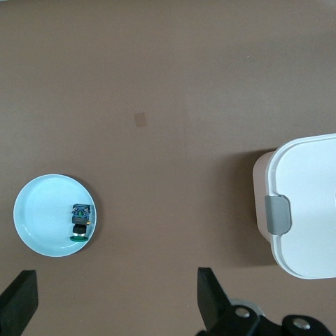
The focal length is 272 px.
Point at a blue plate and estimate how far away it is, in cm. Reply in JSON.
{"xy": [38, 209], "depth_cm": 61.2}
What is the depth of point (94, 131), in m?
0.596
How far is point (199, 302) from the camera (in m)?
0.145
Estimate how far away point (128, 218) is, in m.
0.607
